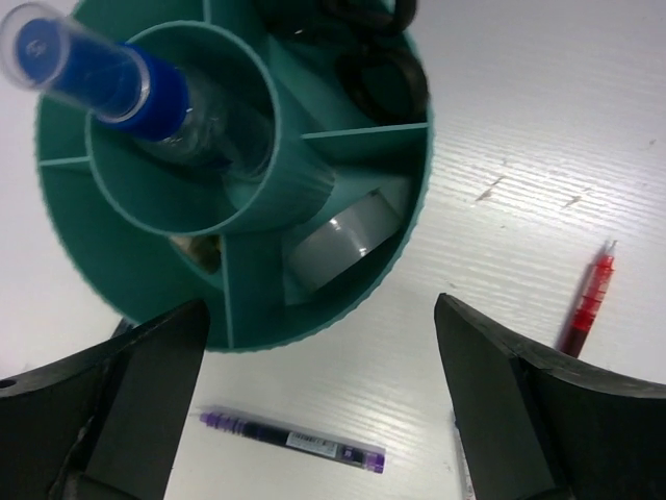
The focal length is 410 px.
(1) how far apart the spot at (x=361, y=368) and the spot at (x=168, y=276)
(a) 0.075 metres (b) 0.117 metres (c) 0.032 metres (d) 0.049 metres
Solution: b
(2) Does the spot at (x=492, y=238) fall at a range of less than 0.4 metres from the camera?
(a) No (b) Yes
Solution: b
(3) Compute the depth of the spot at (x=367, y=16) in camera coordinates.
(a) 0.078 metres (b) 0.124 metres (c) 0.199 metres
Solution: b
(4) Compared with the spot at (x=361, y=368), is the spot at (x=125, y=456) closer to the camera?
(a) No (b) Yes
Solution: b
(5) Distance from the spot at (x=331, y=453) to the spot at (x=367, y=16)?
(a) 0.077 metres (b) 0.155 metres (c) 0.220 metres (d) 0.109 metres
Solution: c
